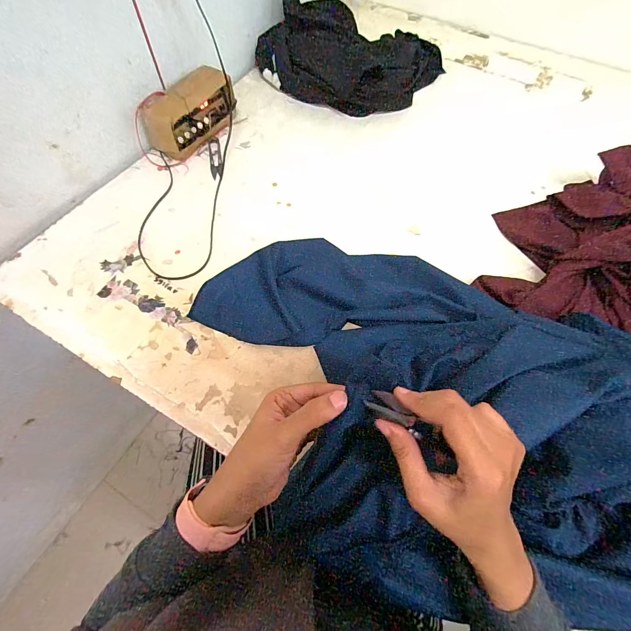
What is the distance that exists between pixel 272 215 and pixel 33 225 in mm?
378

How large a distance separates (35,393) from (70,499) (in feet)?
1.506

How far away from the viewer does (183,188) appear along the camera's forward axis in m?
0.582

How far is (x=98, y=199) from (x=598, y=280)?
79.7cm

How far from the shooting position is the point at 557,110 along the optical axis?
72.7 centimetres

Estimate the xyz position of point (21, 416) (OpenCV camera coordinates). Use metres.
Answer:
(-0.632, 0.216, 0.688)

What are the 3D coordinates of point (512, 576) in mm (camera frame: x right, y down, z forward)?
(141, 187, 230)

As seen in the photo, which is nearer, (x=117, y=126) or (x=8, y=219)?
(x=8, y=219)

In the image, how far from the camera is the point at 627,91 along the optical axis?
29.57 inches

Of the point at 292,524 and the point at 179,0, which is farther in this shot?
the point at 179,0

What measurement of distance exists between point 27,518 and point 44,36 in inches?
42.61

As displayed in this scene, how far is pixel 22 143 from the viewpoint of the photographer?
45.1 centimetres

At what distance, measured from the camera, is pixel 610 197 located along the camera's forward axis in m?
0.500

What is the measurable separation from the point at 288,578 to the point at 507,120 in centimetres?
91.9

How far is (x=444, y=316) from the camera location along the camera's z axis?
0.423 meters

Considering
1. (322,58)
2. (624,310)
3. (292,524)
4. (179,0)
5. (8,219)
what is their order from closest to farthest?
(292,524)
(624,310)
(8,219)
(179,0)
(322,58)

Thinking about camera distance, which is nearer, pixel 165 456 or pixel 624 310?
pixel 624 310

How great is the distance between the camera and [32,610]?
3.129 ft

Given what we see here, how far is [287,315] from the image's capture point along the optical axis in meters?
0.469

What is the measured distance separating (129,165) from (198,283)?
310 mm

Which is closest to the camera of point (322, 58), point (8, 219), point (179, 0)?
point (8, 219)

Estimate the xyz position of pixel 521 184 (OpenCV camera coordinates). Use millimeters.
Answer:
(402, -255, 623)

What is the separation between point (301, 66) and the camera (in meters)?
0.711
